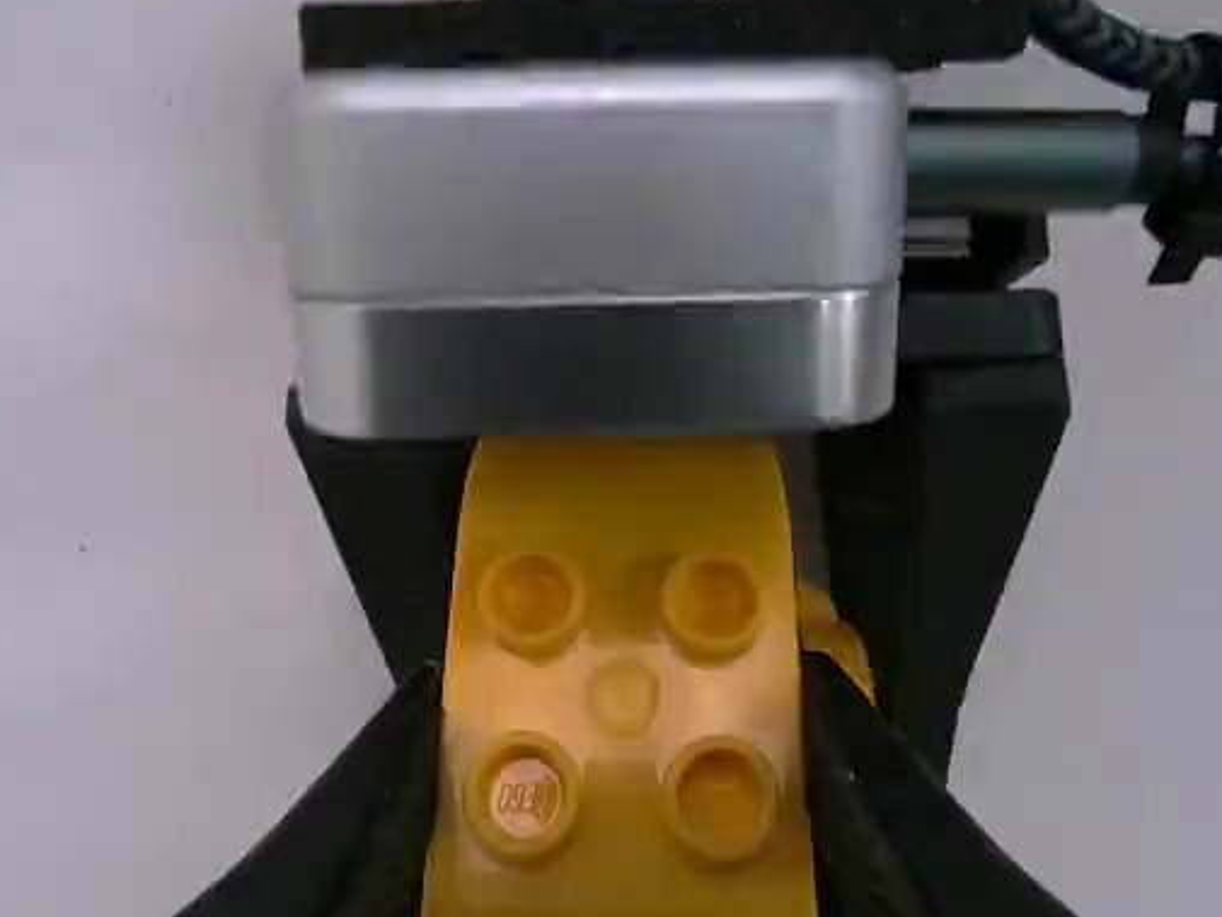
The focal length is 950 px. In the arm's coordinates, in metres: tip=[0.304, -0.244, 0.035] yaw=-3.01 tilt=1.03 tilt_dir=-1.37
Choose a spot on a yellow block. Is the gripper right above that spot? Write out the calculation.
Yellow block: at (623, 698)
Where the gripper would land: (623, 710)
Offset right in the image ~ 0.001 m
Offset up in the image ~ -0.001 m
Image right, in the arm's axes = (cos(yaw), sin(yaw)) = (cos(-3.01), sin(-3.01)) = (-0.991, -0.131)
Image up, in the arm's axes = (-sin(yaw), cos(yaw)) = (0.131, -0.991)
Move = offset right * image right + offset up * image up = 0.001 * (-0.991, -0.131) + (-0.001) * (0.131, -0.991) = (-0.001, 0.001) m
Goal = tip + move = (0.304, -0.244) + (-0.001, 0.001) = (0.303, -0.243) m
Distance to move = sqrt((-0.001)**2 + 0.001**2) = 0.001 m
Lined up (within 0.02 m)? 0.001 < 0.02, so yes
